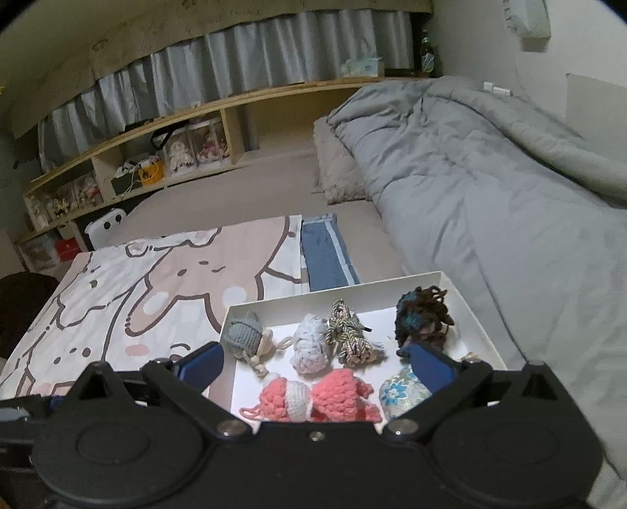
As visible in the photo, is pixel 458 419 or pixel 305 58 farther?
pixel 305 58

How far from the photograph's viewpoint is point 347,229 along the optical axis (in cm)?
67.1

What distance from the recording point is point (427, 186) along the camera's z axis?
0.535 metres

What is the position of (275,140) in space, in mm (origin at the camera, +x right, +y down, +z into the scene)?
(-222, -637, 1307)

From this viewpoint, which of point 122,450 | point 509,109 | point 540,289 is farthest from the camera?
point 509,109

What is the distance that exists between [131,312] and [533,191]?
75.9 cm

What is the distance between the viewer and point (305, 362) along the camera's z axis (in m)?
0.327

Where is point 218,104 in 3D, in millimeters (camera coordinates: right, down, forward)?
(-400, -654, 958)

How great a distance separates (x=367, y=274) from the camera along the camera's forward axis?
52.1 cm

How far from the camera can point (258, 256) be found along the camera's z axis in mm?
573

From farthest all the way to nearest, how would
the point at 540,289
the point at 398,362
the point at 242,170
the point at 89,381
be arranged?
1. the point at 242,170
2. the point at 398,362
3. the point at 540,289
4. the point at 89,381

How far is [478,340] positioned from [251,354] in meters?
0.281

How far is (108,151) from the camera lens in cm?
108.6

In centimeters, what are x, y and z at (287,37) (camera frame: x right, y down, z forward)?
(-15.8, -110.6, 104.0)

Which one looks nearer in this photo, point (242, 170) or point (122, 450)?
point (122, 450)

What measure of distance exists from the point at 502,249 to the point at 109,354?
63.0cm

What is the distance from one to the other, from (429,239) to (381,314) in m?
0.149

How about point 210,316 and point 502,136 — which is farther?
point 502,136

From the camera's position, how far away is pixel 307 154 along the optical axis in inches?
44.33

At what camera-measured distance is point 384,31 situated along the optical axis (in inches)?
40.97

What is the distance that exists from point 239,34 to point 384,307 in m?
1.405

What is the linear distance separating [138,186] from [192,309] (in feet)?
3.502

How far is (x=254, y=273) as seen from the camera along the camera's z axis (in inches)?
20.98
